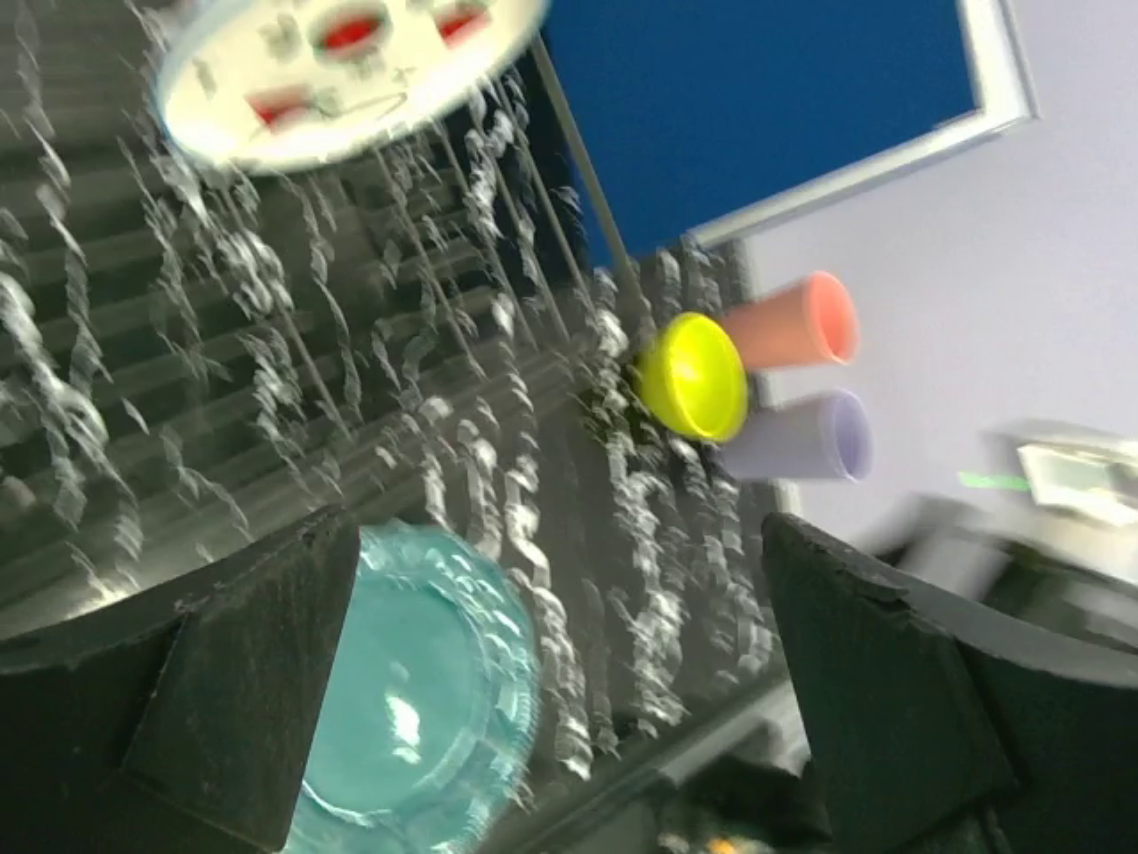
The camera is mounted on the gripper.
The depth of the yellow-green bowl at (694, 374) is 65.1 centimeters.
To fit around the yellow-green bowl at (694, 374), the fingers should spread 11.7 centimeters.
